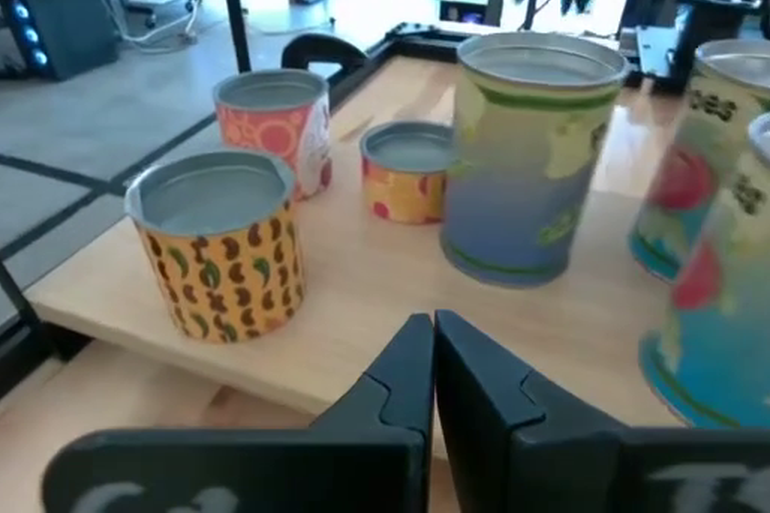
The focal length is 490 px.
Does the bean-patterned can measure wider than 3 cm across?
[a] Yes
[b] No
a
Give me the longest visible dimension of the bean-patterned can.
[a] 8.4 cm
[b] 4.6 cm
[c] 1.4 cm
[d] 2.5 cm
a
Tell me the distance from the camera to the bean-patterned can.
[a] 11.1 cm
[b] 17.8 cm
b
